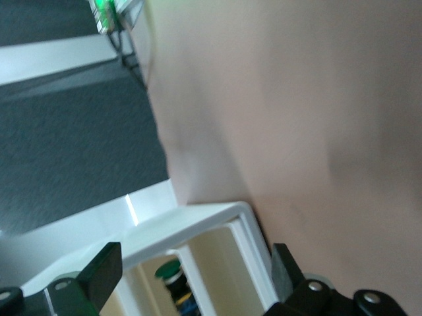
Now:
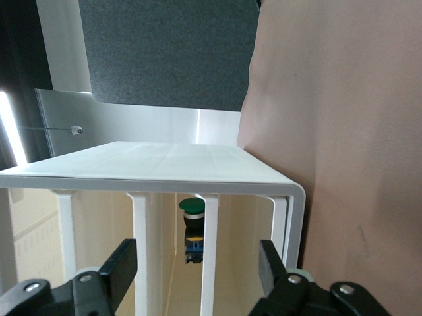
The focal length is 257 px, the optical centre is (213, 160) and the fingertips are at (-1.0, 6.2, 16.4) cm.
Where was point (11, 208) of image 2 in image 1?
out of view
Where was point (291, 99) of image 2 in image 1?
[205, 146]
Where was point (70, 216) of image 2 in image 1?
out of view
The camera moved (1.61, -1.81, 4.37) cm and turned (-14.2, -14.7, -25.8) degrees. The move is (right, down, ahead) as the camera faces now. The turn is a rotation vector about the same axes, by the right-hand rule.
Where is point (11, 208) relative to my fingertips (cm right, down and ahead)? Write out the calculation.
In image 1: out of view, so can't triangulate
Estimated depth ≈ 24.3 cm
Right of the camera ≈ -19.3 cm
Down from the camera ≈ 4.6 cm
From the fingertips = (right, down, depth) - fingertips = (-19.3, 4.6, 24.3) - (-1.0, 6.2, 16.4) = (-18.3, -1.6, 7.9) cm
Between the fingers? no
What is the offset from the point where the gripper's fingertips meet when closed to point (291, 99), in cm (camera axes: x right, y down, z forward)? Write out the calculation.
In image 1: (205, 146)
Lens distortion: small
Corrected for the turn = (205, 146) rotated by (14.2, 14.7, 25.8) degrees = (294, 94)
Parallax in y = 94 - 99 = -5 px, too small to triangulate
Estimated depth ≈ 30.8 cm
Right of the camera ≈ 9.5 cm
Down from the camera ≈ -7.4 cm
From the fingertips = (right, down, depth) - fingertips = (9.5, -7.4, 30.8) - (-1.0, 6.2, 16.4) = (10.5, -13.6, 14.4) cm
Between the fingers? no
